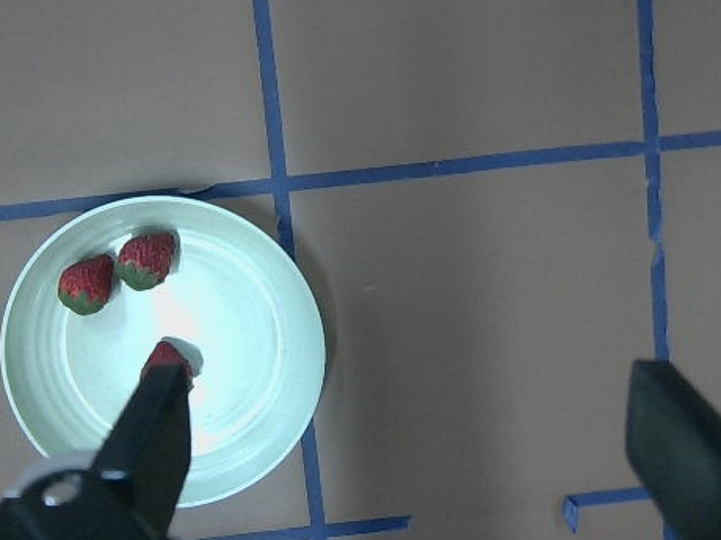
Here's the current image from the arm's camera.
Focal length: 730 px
Does the TCP fall short of the plate near 249,304 after 13 centimeters along its heading?
A. No
B. Yes
Answer: B
does the gripper need to shift right to line up with the plate near 249,304
A. No
B. Yes
Answer: A
